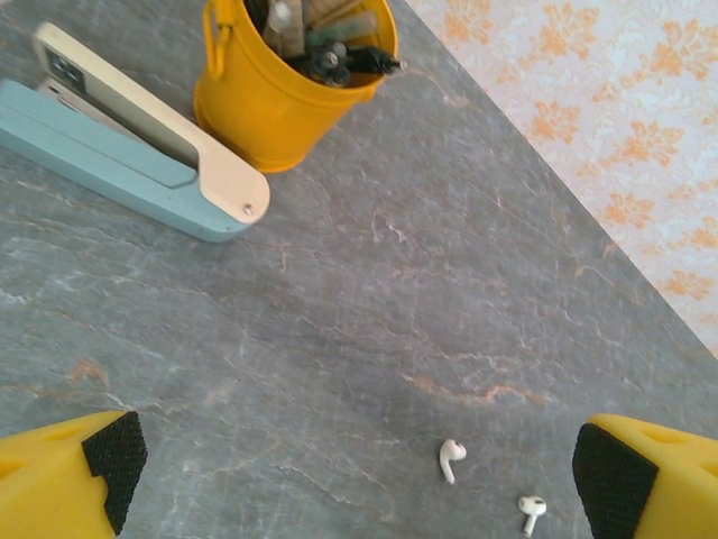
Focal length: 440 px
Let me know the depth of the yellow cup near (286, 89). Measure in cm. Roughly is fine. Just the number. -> 23
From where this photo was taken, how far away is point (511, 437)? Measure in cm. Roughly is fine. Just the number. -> 40
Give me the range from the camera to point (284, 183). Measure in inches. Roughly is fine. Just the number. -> 13
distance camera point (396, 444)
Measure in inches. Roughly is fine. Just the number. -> 13
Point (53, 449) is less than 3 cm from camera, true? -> no
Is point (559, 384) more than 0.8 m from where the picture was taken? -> no
